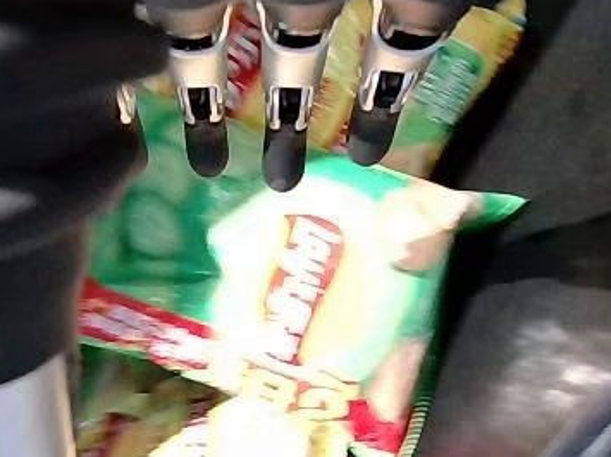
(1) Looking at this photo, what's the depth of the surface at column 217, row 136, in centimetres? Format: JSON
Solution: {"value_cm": 16.4}
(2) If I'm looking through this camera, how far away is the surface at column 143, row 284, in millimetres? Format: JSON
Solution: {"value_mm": 272}
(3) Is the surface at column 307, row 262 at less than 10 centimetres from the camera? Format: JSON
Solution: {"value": false}
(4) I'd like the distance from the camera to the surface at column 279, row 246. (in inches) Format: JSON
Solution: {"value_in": 10.6}
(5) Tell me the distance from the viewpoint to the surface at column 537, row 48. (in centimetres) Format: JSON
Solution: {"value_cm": 30.0}
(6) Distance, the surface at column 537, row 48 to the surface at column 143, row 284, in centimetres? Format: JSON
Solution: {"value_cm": 22.4}
